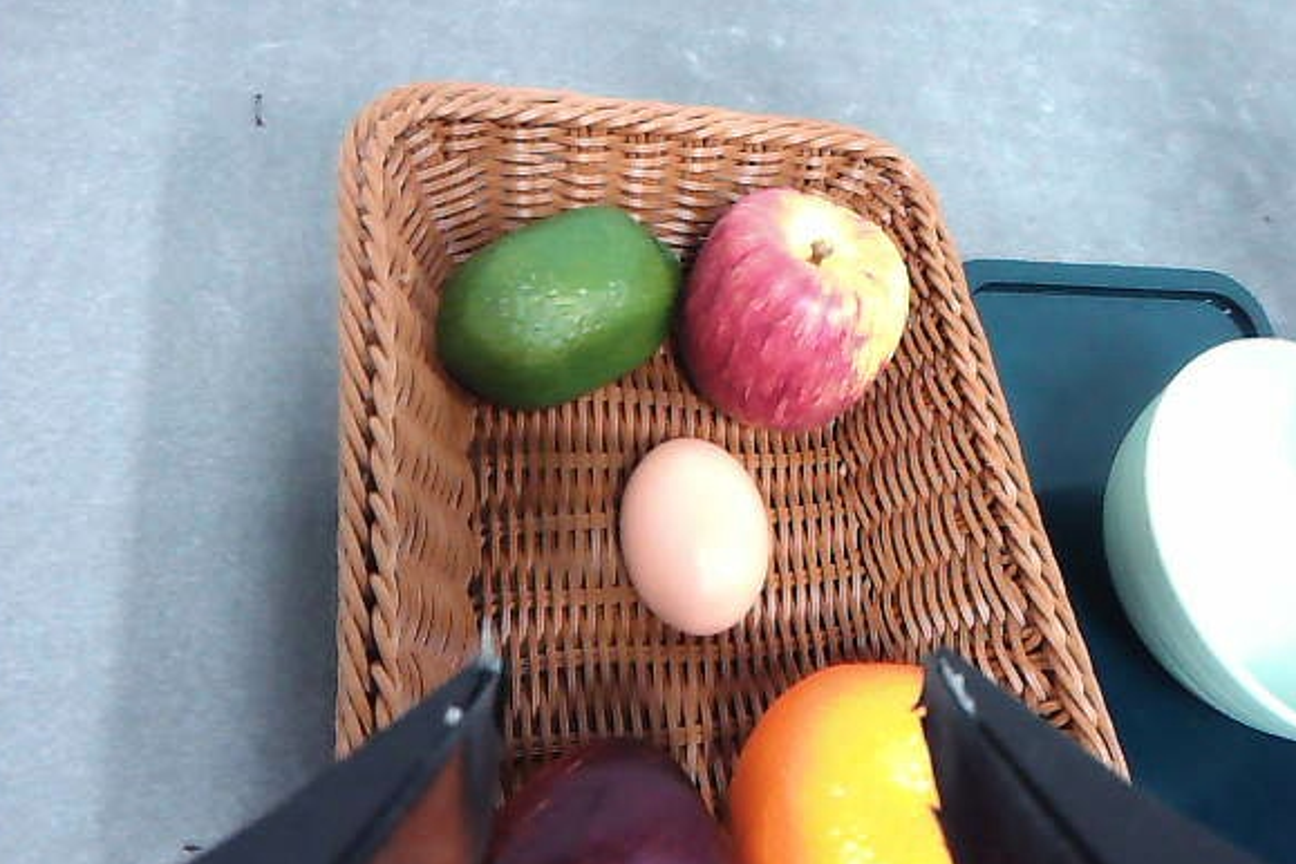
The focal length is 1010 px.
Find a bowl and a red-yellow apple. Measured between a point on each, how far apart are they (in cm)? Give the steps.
Bowl: at (1261, 480), depth ≈ 40.6 cm
Red-yellow apple: at (797, 294), depth ≈ 30.0 cm
Difference across the image ≈ 20.0 cm
Depth difference = 40.6 - 30.0 = 10.6 cm
Straight-line distance = sqrt(difference across the image^2 + depth difference^2) = sqrt(20.0^2 + 10.6^2) = 22.6 cm
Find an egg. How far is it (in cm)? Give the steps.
Pixel: (692, 509)
Edge pixels: (696, 439), (696, 634)
Size in pixels = 634 - 439 = 195 px
Physical size ≈ 5.9 cm
Distance from the camera = focal length * physical size / size in pixels = 1010 * 5.9 / 195 = 30.6 cm
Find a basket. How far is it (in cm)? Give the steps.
Pixel: (475, 506)
Edge pixels: (341, 444), (1019, 450)
Size in pixels = sqrt((1019 - 341)^2 + (450 - 444)^2) = 678 px
Physical size ≈ 20.0 cm
Distance from the camera = focal length * physical size / size in pixels = 1010 * 20.0 / 678 = 29.8 cm
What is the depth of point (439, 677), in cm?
26.1
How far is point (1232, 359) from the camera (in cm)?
38.0
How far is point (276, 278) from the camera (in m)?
0.343
